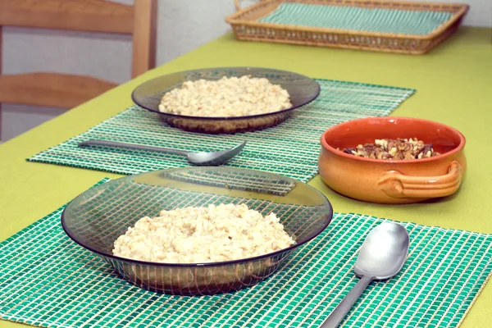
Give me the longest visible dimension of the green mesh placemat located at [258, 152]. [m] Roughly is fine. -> 0.4 m end to end.
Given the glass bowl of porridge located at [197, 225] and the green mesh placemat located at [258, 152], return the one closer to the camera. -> Going with the glass bowl of porridge.
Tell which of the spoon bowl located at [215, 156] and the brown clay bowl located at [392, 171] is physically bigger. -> I think the brown clay bowl.
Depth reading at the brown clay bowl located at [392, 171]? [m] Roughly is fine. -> The brown clay bowl located at [392, 171] sits about 1.1 m away.
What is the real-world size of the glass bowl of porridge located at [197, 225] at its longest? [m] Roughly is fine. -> It comes to about 0.2 m.
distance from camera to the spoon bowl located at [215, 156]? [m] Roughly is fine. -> I'd say 1.2 m.
